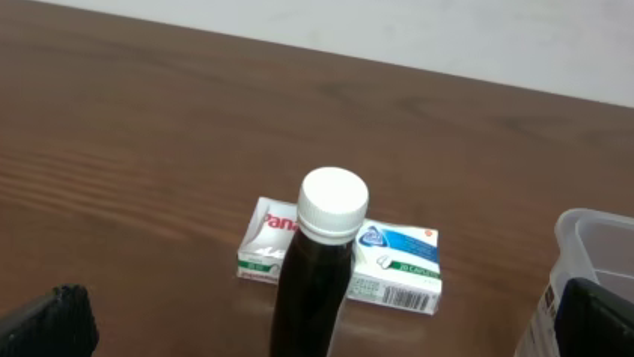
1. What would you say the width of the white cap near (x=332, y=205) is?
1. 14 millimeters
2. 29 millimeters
2
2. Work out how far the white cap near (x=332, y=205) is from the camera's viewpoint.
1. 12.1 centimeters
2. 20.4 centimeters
2
